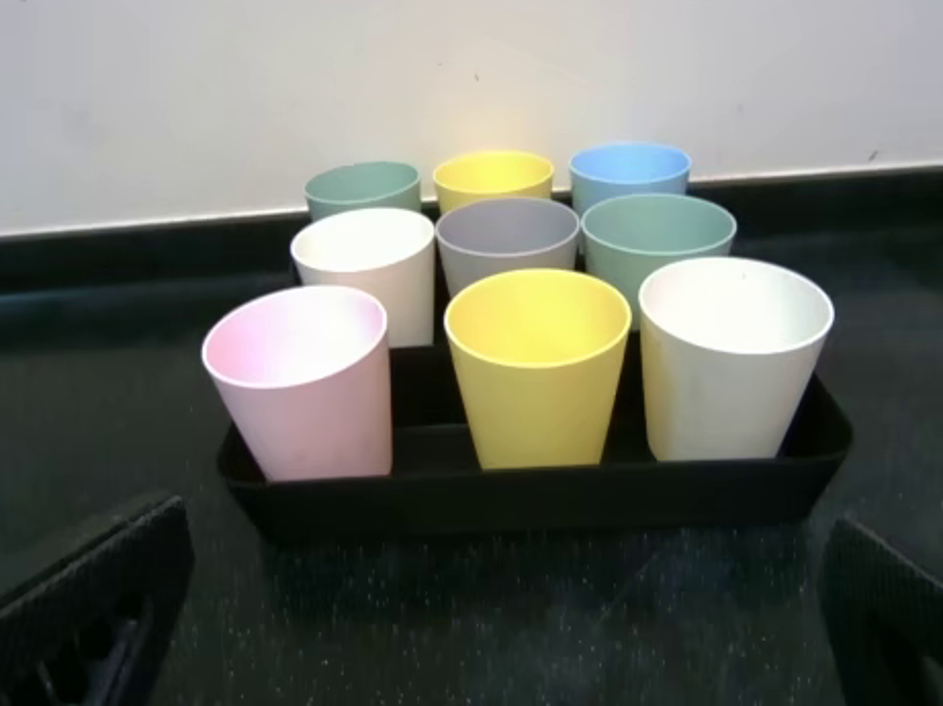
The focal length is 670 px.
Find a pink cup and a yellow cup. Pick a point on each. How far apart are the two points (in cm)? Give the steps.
Pink cup: at (295, 348), depth ≈ 32.3 cm
Yellow cup: at (536, 320), depth ≈ 32.0 cm
Offset across the image ≈ 11.8 cm
Depth offset = 32.3 - 32.0 = 0.3 cm
Total distance = √(offset across the image² + depth offset²) = √(11.8² + 0.3²) = 11.8 cm
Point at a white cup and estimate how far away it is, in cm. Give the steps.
Position in the image: (737, 314)
Opposite edges: (736, 258), (736, 457)
Size in pixels = 457 - 258 = 199 px
Real size ≈ 9.5 cm
Depth = focal length · real size / size in pixels = 670 · 9.5 / 199 = 32.0 cm
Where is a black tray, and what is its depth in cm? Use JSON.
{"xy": [436, 498], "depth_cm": 28.4}
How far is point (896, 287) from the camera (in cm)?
44.0
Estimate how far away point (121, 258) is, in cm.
55.1
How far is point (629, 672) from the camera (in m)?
0.238
